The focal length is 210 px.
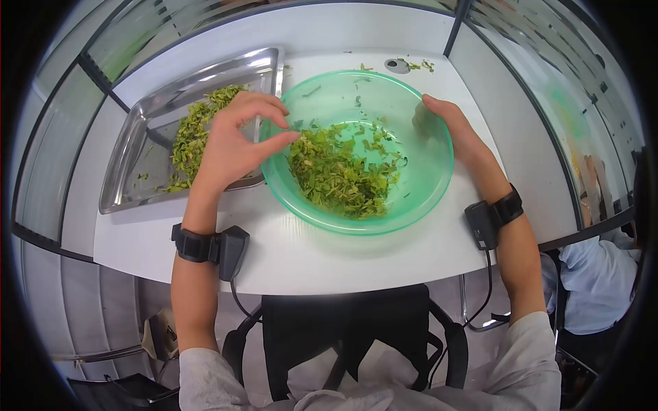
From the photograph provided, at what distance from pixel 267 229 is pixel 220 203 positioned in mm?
97

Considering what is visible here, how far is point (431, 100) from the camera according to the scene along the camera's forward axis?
0.226m

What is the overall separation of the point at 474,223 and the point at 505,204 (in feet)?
0.178

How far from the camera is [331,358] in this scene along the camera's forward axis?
1.197 feet

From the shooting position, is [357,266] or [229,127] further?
[357,266]

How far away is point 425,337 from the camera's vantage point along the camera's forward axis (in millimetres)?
390

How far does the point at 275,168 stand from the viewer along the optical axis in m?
0.228

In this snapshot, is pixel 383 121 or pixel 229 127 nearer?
pixel 229 127

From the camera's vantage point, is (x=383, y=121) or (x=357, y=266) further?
(x=383, y=121)

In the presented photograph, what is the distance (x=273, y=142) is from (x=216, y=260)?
159 millimetres

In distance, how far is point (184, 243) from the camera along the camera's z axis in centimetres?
19.7

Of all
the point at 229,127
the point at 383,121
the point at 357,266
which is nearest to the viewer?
the point at 229,127

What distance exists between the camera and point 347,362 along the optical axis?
1.141 ft

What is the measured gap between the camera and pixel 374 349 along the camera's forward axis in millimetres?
356

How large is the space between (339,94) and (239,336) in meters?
0.526

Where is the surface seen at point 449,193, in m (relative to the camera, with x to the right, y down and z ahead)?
(0.175, -0.010, 0.273)

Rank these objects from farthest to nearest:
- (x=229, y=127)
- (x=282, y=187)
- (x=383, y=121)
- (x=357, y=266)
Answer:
(x=383, y=121) → (x=357, y=266) → (x=282, y=187) → (x=229, y=127)

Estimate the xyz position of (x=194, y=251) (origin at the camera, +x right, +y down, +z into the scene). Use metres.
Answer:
(-0.158, 0.059, 0.202)

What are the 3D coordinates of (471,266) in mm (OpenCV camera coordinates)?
(205, 95, 243)

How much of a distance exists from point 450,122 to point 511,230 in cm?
17.1

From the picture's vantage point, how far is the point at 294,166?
0.920 ft

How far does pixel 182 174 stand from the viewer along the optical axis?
0.317 m

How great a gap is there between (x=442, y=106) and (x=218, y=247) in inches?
13.01
